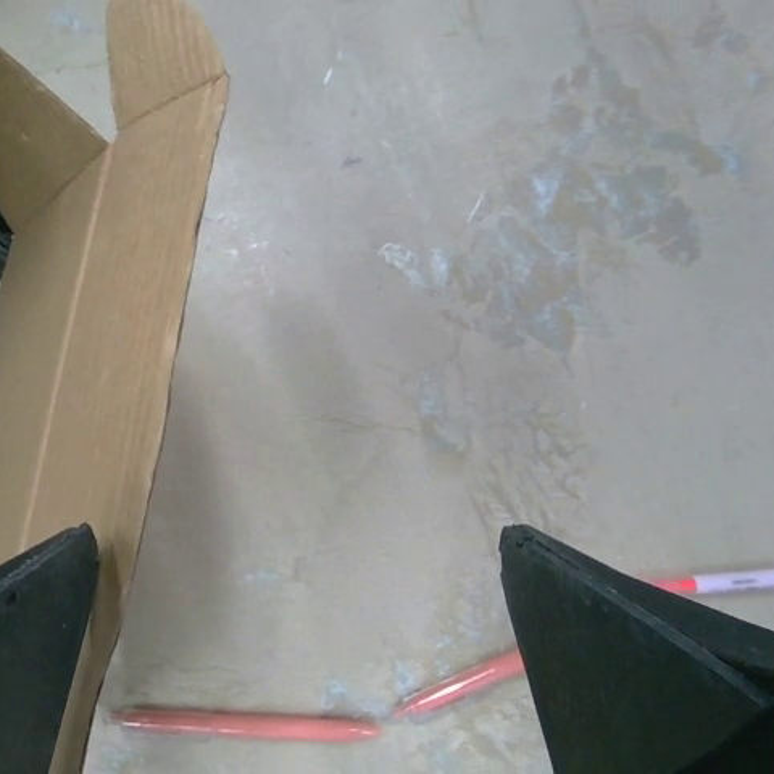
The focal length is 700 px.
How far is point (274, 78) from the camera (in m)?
0.403
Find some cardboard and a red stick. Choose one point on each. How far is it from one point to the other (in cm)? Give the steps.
Cardboard: pixel (97, 200), depth ≈ 21.0 cm
Red stick: pixel (150, 718), depth ≈ 37.9 cm
Offset across the image ≈ 23.5 cm
Depth offset = 37.9 − 21.0 = 16.9 cm
Distance = √(offset across the image² + depth offset²) = √(23.5² + 16.9²) = 28.9 cm
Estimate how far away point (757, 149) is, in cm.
38.2
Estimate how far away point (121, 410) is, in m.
0.166
